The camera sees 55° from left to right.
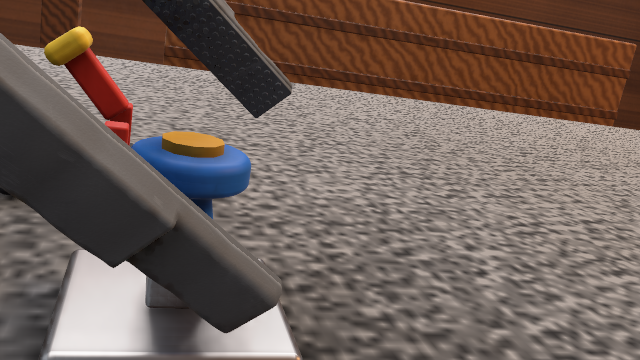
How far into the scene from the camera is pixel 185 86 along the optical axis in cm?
90.3

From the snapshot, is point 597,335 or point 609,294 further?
point 609,294

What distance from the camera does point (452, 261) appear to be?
1.279 feet

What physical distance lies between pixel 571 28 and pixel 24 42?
4.47m

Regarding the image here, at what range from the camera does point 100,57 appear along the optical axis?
1.06 metres

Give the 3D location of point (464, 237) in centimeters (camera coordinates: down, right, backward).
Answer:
(4.2, 10.5, -44.1)

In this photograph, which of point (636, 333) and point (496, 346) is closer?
point (496, 346)

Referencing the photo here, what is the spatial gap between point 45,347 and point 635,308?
325 millimetres

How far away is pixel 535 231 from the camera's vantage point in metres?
0.48

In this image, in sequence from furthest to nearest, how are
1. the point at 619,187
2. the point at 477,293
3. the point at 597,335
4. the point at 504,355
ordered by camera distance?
the point at 619,187, the point at 477,293, the point at 597,335, the point at 504,355

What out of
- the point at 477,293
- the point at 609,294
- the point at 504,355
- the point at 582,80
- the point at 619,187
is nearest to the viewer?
the point at 504,355

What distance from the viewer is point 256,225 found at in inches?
15.48

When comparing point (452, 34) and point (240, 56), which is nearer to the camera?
point (240, 56)

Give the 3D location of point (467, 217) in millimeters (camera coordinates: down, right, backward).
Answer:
(30, 119, -491)

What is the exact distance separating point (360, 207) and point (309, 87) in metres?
0.70

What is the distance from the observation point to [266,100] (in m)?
0.30

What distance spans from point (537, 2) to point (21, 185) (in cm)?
564.8

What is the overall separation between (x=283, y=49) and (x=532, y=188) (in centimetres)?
119.9

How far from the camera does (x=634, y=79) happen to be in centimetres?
571.1

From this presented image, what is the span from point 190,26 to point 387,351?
0.564ft

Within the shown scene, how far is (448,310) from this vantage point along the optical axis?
32.0cm

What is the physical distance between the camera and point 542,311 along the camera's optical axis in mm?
339

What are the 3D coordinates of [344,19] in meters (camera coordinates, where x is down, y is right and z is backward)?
(-0.459, 0.070, -1.742)
